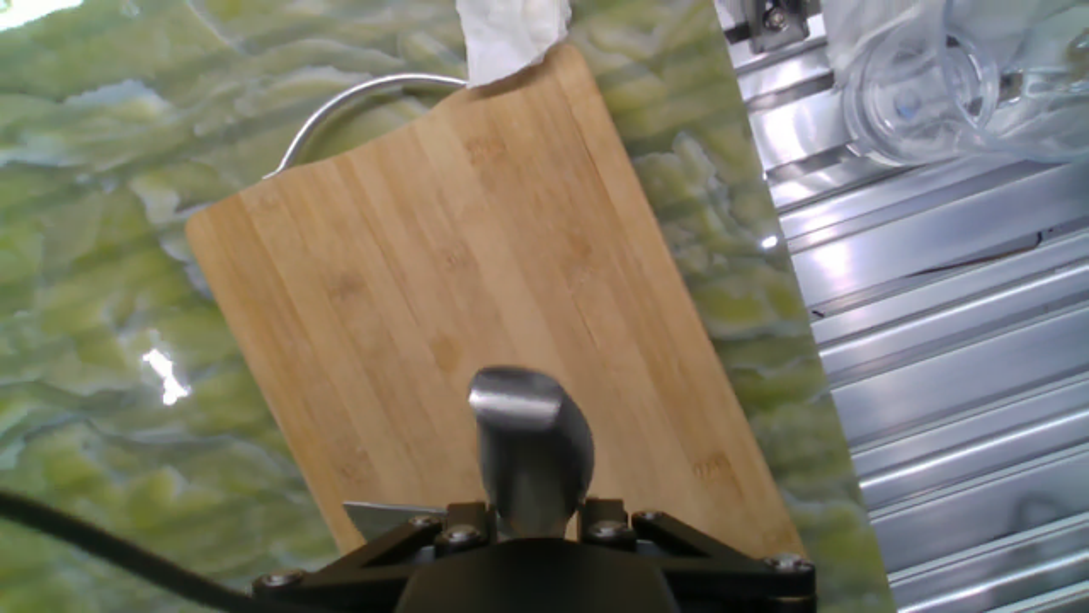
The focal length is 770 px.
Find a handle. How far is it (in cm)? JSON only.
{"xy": [399, 79], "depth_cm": 41.6}
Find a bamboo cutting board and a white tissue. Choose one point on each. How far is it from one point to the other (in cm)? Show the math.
Bamboo cutting board: at (451, 252), depth ≈ 41.5 cm
White tissue: at (513, 28), depth ≈ 40.2 cm
Difference in the image plane ≈ 12.1 cm
Depth difference = 41.5 − 40.2 = 1.3 cm
Straight-line distance = √(difference in the image plane² + depth difference²) = √(12.1² + 1.3²) = 12.2 cm
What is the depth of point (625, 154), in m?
0.41
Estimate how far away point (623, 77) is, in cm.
42.2
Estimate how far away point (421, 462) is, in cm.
42.7
